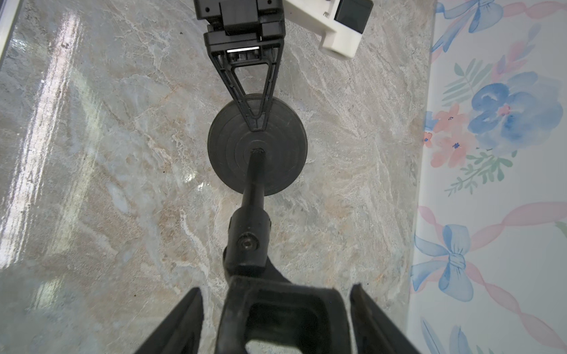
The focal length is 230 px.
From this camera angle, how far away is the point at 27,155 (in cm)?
22.7

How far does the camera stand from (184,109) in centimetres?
30.0

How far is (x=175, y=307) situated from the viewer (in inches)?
3.15

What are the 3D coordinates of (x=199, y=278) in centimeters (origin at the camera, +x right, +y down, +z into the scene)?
(-11.5, 12.9, 31.1)

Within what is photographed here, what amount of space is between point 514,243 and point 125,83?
0.675 m

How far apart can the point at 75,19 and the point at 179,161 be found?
0.181 m

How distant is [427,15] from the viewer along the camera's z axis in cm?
58.6

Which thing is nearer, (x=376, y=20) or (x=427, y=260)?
(x=376, y=20)

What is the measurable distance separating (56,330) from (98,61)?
0.279 meters

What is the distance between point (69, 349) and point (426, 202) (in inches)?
26.86

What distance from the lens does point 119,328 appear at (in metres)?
0.268

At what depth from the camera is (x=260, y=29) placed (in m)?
0.181

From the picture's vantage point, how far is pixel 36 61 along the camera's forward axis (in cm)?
22.8

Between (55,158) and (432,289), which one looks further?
(432,289)

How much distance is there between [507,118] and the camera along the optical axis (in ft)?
1.518

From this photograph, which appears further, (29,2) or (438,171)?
(438,171)

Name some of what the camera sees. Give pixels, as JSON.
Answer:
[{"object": "thin rod", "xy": [255, 185]}]

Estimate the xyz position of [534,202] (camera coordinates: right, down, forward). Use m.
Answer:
(0.448, 0.041, 0.413)
